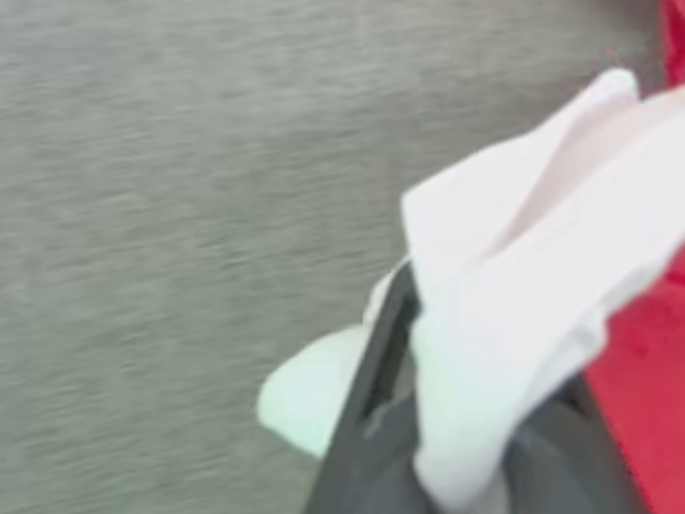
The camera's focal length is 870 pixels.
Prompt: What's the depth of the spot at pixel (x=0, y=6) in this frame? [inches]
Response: 7.3

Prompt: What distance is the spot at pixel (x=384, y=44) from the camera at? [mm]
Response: 179

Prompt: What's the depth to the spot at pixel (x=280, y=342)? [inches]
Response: 6.7

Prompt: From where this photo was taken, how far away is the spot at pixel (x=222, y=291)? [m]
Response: 0.171

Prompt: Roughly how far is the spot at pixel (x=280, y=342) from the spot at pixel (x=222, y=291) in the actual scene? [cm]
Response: 1.5

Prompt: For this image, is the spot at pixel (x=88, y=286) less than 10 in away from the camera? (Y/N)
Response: Y

